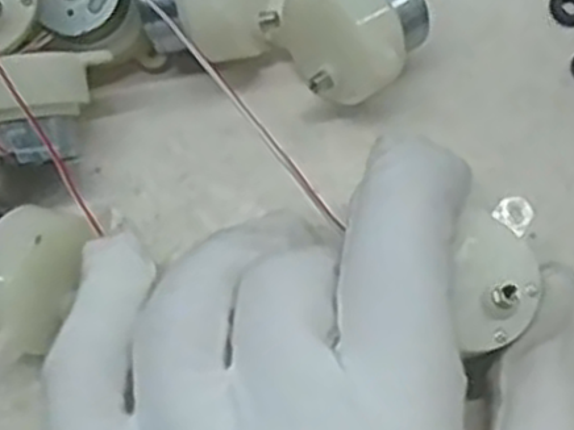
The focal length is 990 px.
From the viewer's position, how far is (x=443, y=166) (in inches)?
8.60

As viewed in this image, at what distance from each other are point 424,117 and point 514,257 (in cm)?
5.3

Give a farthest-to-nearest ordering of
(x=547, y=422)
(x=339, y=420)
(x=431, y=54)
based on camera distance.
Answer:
(x=431, y=54) → (x=547, y=422) → (x=339, y=420)

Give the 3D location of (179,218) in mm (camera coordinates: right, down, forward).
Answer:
(-27, 1, 250)

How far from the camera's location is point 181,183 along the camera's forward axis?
0.25 meters

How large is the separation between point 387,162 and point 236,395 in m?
0.06

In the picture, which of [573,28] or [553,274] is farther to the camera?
[573,28]

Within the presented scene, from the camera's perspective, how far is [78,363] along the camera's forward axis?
21.5 cm

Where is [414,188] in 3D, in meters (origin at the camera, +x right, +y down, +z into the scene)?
(0.027, -0.006, 0.210)

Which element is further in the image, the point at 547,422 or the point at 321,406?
the point at 547,422

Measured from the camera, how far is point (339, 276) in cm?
20.6

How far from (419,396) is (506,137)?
9.2 cm

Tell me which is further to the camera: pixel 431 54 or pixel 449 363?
pixel 431 54

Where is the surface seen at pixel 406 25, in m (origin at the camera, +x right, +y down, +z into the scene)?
(0.029, -0.047, 0.243)

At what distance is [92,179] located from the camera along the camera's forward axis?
25.4cm

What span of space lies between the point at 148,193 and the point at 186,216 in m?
0.01

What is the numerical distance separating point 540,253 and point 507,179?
0.82 inches

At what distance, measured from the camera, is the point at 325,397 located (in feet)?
0.62

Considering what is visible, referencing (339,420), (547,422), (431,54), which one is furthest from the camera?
(431,54)

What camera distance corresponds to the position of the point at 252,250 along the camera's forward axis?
220 millimetres

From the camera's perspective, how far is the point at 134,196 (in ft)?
0.83

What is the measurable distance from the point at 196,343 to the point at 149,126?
7.5 cm

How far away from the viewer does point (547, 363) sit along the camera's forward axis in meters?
0.21
